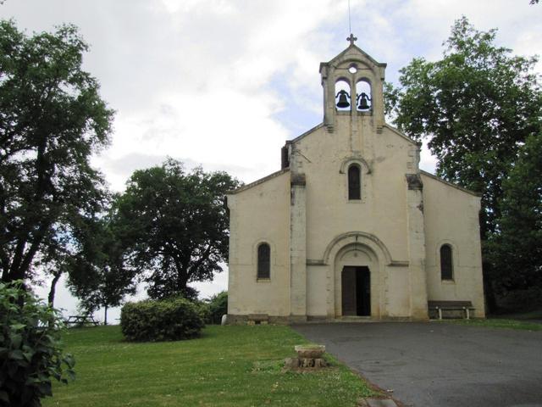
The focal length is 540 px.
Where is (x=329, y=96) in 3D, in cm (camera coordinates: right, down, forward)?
(295, -536, 2708)

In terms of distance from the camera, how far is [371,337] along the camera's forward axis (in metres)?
17.8

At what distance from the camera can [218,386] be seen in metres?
9.48

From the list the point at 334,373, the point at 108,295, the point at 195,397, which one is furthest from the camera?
the point at 108,295

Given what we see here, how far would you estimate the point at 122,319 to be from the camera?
20578 mm

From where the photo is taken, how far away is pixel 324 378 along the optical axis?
32.1ft

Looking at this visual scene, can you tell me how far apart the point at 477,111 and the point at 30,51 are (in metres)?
26.9

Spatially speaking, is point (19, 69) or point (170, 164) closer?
point (19, 69)

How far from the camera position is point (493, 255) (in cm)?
2984

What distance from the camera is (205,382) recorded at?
32.4ft

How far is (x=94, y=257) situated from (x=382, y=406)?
23.5 metres

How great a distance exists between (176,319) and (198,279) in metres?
27.8

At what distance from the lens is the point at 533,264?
97.0 ft

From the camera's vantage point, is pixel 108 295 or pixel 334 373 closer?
pixel 334 373

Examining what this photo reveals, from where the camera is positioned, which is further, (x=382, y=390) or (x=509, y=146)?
(x=509, y=146)

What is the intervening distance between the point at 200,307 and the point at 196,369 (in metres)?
9.58

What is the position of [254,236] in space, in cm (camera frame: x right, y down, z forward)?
(-80, 162, 2617)

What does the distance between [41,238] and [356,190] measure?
15.6 m

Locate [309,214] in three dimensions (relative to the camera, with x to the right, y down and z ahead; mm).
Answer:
(1842, 546, 25859)

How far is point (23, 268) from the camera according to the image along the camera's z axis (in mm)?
27641

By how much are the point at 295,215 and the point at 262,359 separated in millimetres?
12860

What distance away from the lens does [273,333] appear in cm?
1948

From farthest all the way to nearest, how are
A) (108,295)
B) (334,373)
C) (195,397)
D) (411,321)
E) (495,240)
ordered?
(108,295)
(495,240)
(411,321)
(334,373)
(195,397)
